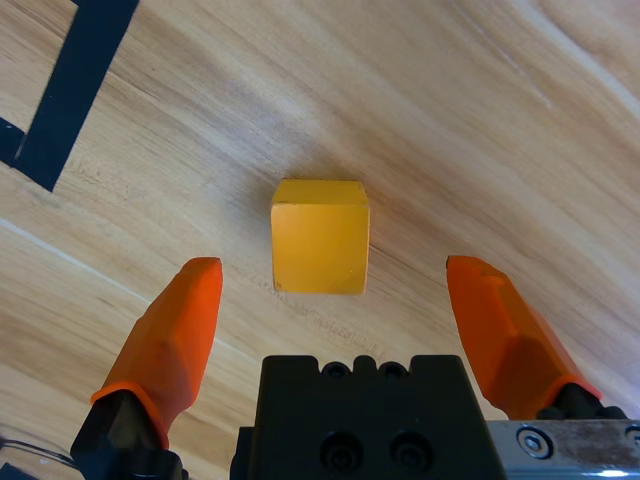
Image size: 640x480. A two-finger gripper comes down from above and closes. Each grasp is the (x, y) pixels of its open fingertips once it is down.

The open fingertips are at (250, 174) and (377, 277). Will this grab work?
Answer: Yes

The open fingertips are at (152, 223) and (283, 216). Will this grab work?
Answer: No

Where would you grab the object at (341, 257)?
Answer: [[256, 225], [383, 226]]

